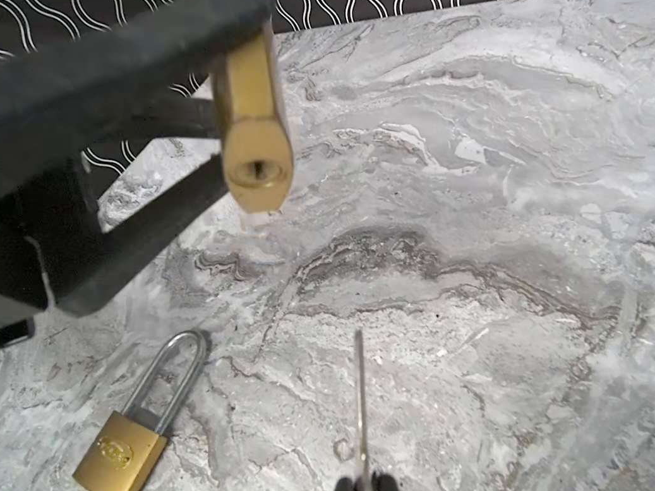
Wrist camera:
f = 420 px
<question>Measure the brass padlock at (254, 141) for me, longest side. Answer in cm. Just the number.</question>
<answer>4</answer>
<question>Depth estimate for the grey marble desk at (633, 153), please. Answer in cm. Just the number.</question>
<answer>29</answer>
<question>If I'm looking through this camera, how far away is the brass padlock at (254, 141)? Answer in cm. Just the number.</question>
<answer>10</answer>
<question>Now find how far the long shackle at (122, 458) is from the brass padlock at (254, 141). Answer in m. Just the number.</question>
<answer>0.27</answer>
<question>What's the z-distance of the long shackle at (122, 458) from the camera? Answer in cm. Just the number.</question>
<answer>28</answer>
